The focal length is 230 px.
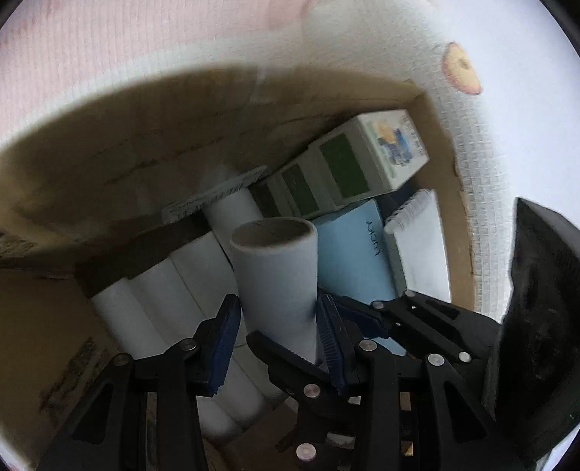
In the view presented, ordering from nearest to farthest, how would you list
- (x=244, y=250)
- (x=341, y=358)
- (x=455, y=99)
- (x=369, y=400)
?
(x=369, y=400), (x=341, y=358), (x=244, y=250), (x=455, y=99)

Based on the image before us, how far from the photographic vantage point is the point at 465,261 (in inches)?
7.34

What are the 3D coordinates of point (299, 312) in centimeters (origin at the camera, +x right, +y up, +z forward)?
(0.5, -3.7, 10.8)

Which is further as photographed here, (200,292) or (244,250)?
(200,292)

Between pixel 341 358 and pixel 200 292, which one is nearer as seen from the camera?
pixel 341 358

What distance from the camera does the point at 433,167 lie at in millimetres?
173

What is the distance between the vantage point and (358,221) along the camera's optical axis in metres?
0.160

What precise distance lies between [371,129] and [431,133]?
82mm

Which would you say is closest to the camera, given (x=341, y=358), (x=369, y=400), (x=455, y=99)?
(x=369, y=400)

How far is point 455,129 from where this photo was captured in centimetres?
15.4

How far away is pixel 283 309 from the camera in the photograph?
10.5 cm

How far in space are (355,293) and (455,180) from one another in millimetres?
137

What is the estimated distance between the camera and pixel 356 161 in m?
0.138

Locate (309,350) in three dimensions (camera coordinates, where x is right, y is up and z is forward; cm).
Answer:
(1.1, -6.3, 11.7)

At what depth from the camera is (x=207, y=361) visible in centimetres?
6.6

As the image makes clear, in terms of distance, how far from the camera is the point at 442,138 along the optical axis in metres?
0.162

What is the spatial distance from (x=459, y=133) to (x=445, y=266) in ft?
0.440

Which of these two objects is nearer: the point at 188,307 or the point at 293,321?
the point at 293,321

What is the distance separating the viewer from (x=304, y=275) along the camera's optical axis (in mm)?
104

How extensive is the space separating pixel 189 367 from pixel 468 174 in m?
0.240

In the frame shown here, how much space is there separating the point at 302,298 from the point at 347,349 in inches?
1.48

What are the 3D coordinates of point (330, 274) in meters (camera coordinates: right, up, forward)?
(0.029, -0.028, 0.161)

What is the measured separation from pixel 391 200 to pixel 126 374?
193mm
